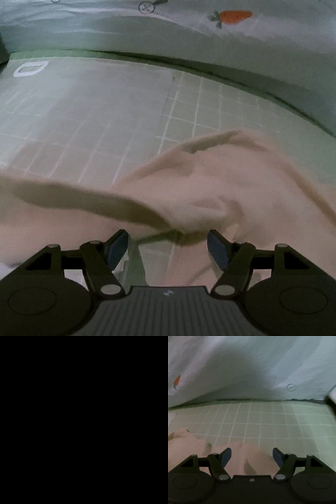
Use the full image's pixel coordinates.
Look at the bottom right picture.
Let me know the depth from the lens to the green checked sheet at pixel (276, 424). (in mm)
It's 274 mm away.
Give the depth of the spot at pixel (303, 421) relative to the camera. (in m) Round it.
I'd say 0.27 m.
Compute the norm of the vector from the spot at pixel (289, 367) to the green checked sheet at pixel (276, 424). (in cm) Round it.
Estimated: 19 cm.
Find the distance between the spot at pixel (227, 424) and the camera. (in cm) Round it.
Roughly 29 cm.
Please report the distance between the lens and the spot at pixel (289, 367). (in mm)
The spot at pixel (289, 367) sits about 260 mm away.
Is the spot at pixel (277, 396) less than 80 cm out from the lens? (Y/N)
Y
